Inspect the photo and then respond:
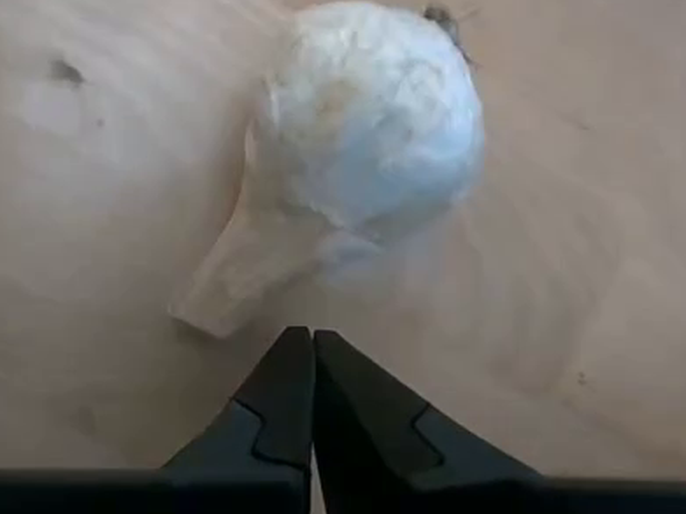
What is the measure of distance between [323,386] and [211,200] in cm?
4.7

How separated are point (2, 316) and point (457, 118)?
88 millimetres

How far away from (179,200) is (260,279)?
0.029m

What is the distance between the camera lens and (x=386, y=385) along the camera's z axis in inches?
3.19

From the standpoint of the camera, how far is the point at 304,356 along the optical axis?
0.294 feet

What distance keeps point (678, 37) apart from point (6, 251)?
16.2 centimetres

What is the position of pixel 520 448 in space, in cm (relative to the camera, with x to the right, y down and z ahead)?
(4.0, 4.4, 13.7)

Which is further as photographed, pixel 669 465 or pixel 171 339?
pixel 669 465

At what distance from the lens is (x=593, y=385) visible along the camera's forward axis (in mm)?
143

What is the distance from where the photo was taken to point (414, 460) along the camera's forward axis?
62 millimetres

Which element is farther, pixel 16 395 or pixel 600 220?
pixel 600 220

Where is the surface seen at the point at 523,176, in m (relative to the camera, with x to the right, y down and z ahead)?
(0.040, -0.018, 0.137)

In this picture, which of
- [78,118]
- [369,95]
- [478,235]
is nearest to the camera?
[369,95]

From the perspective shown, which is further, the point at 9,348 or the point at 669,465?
the point at 669,465

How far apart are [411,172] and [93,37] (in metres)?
0.069

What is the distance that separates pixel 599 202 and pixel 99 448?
12.4cm

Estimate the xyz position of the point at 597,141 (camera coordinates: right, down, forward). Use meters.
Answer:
(0.059, -0.027, 0.143)

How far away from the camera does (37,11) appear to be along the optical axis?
103mm

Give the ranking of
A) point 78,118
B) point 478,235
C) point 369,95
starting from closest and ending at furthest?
point 369,95 → point 78,118 → point 478,235

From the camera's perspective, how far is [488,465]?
0.062 metres

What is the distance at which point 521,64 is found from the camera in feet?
0.447

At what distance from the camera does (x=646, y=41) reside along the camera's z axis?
0.147 m

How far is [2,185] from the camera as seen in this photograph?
0.331 ft
